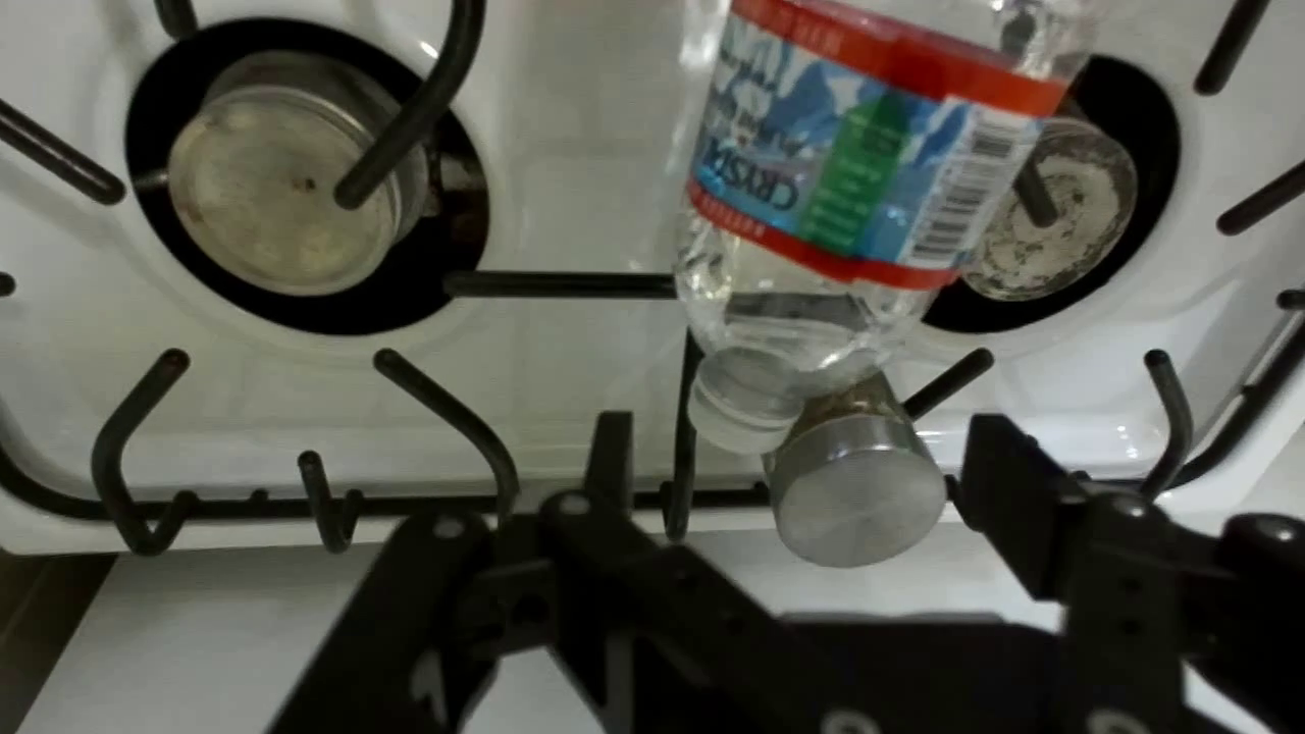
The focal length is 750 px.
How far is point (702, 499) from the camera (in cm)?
30.1
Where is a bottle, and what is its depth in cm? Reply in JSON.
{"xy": [881, 100], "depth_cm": 12.5}
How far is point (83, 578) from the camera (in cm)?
34.5
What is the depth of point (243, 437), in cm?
27.9
